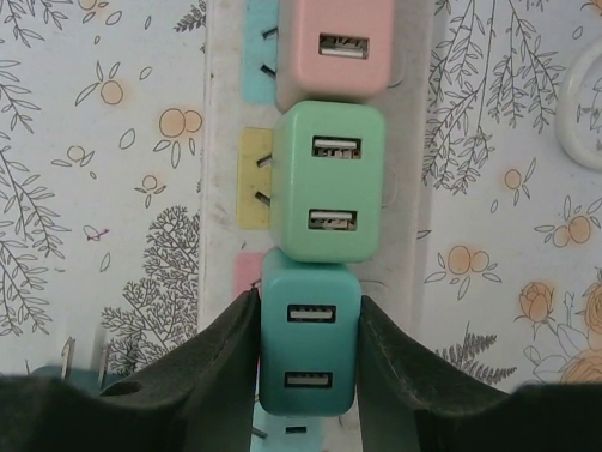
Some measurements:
Comparing the teal charger at (310, 339) with point (217, 291), the nearer to the camera is the teal charger at (310, 339).
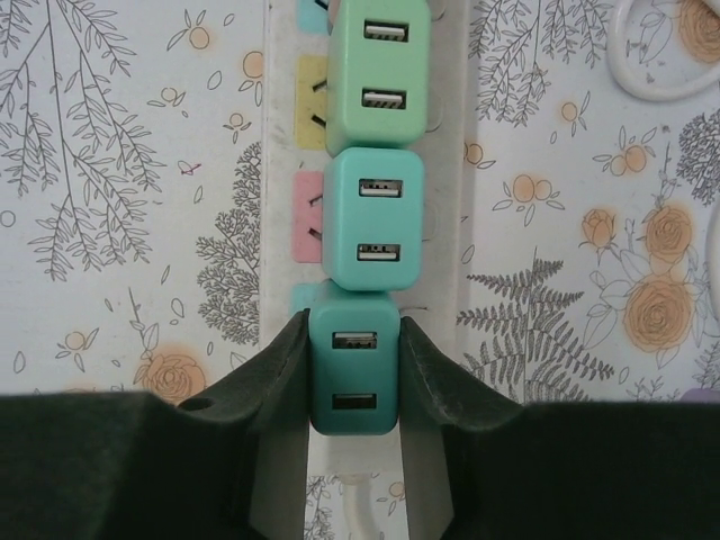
Comparing the strip at (444, 214) with the green plug at (380, 73), the nearer to the camera is the green plug.
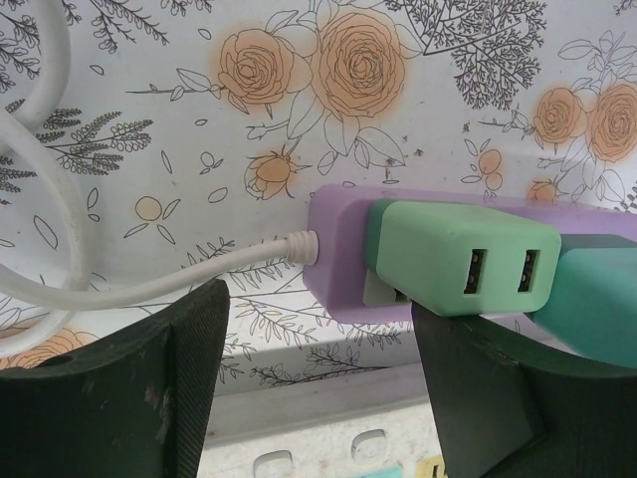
Comparing point (196, 280) with the light green plug at (457, 259), the nearer to the camera is the light green plug at (457, 259).
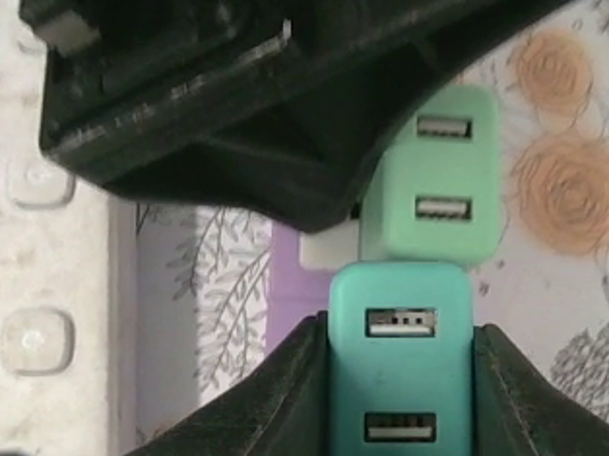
Comparing point (489, 127) with the teal plug at (396, 400), the nearer to the camera is the teal plug at (396, 400).
